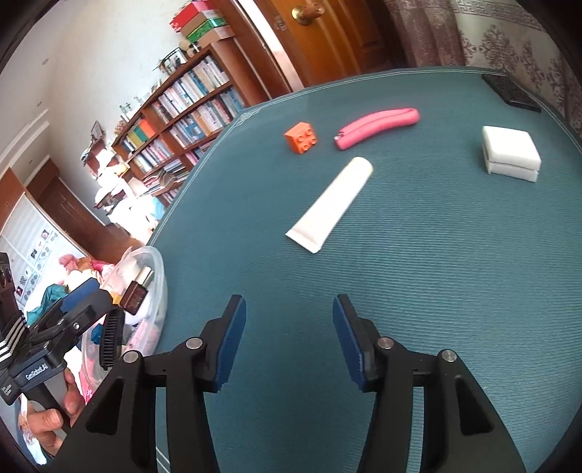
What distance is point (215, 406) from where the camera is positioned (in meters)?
0.138

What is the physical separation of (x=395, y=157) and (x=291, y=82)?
1292 millimetres

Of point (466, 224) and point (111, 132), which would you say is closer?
point (466, 224)

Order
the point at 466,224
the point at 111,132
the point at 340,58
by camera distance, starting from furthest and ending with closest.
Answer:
the point at 111,132, the point at 340,58, the point at 466,224

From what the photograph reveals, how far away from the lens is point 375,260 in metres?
0.155

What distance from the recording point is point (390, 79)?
0.331 metres

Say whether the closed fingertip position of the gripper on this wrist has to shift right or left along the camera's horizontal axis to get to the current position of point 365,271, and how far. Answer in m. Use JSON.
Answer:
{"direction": "right", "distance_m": 0.055}

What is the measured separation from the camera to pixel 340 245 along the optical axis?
6.95 inches

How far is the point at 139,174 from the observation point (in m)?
1.859

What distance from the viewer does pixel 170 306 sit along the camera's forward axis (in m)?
0.231

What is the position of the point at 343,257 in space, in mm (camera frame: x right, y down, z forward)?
(44, 11, 169)

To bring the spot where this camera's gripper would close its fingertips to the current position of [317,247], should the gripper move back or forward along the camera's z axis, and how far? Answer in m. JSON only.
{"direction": "forward", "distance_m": 0.050}

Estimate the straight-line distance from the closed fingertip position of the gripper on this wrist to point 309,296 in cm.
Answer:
3.8

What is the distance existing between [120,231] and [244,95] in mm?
3443

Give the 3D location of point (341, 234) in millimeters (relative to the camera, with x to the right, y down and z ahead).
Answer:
(45, -7, 183)

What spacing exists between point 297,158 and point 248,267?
162 millimetres

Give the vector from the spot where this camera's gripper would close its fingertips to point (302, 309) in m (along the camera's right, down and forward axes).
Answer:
(0.011, 0.013, 0.030)

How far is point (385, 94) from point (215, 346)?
42.0 cm

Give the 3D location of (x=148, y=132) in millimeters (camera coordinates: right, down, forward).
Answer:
(-1169, -935, 1454)

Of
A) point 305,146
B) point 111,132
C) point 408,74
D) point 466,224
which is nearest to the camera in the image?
point 466,224

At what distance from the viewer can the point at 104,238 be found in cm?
348.0

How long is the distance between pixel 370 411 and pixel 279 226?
0.590 ft

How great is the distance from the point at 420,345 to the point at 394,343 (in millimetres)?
56

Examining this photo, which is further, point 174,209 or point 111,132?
point 111,132

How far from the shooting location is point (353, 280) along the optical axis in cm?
15.4

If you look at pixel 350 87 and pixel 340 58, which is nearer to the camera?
pixel 350 87

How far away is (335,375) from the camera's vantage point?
0.121 meters
